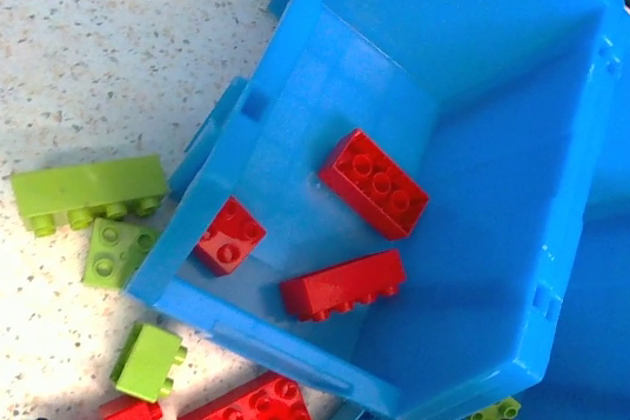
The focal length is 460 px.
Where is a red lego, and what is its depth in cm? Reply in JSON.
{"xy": [363, 175], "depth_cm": 26.4}
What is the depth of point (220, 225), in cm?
23.2
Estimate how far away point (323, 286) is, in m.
0.240
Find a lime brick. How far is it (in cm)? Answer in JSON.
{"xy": [109, 190], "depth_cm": 20.4}
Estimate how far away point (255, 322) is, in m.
0.201
